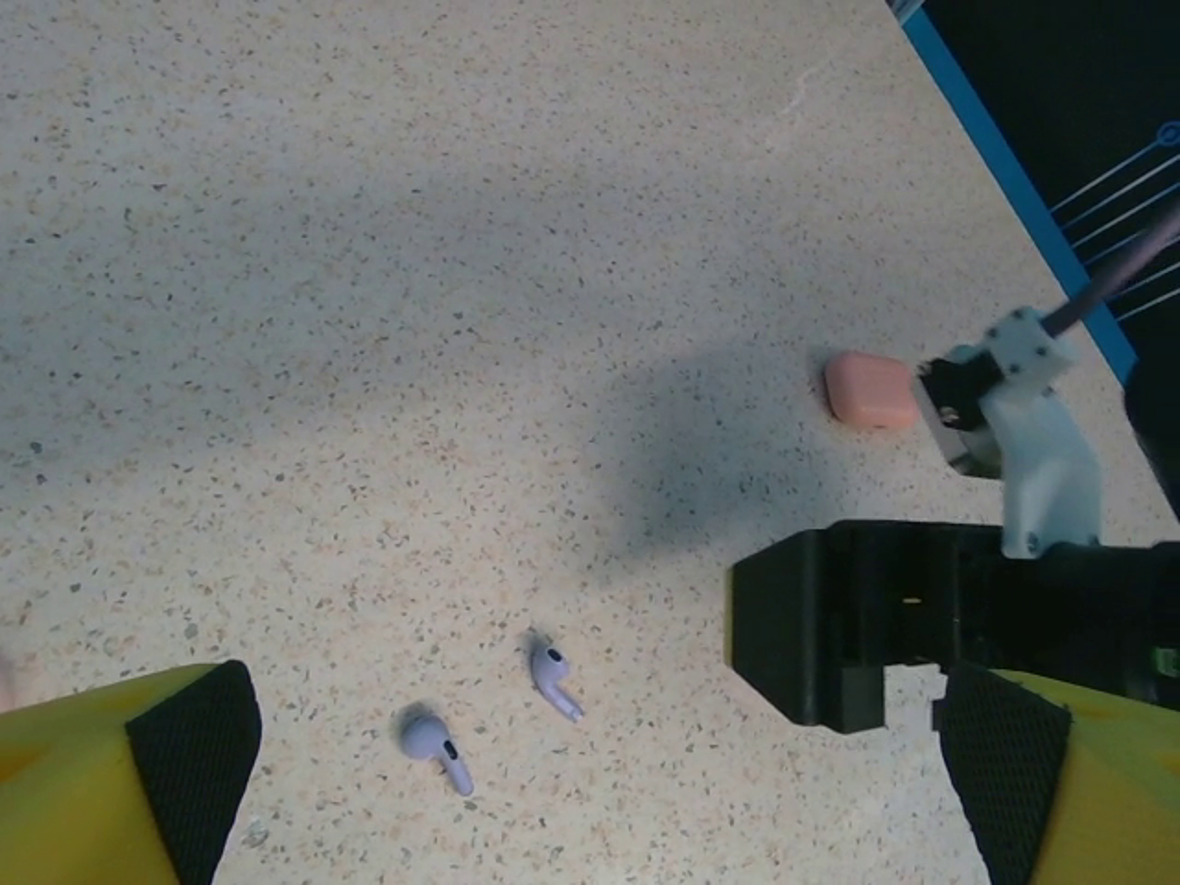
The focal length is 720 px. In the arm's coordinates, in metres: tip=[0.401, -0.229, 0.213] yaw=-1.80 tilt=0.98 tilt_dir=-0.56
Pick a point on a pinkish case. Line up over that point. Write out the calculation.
Pinkish case: pixel (871, 395)
Going straight down, the gripper lands at: (365, 743)
Error right in the image ~ 0.250 m
Error up in the image ~ 0.185 m
Image right, in the arm's axes = (cos(yaw), sin(yaw)) = (cos(-1.80), sin(-1.80)) = (-0.227, -0.974)
Image up, in the arm's axes = (-sin(yaw), cos(yaw)) = (0.974, -0.227)
Move = error right * image right + error up * image up = 0.250 * (-0.227, -0.974) + 0.185 * (0.974, -0.227) = (0.123, -0.285) m
Goal = tip + move = (0.401, -0.229) + (0.123, -0.285) = (0.524, -0.514) m
Length of the move = sqrt(0.123**2 + (-0.285)**2) = 0.310 m
Already lined up (within 0.02 m)? 0.310 >= 0.02, so no
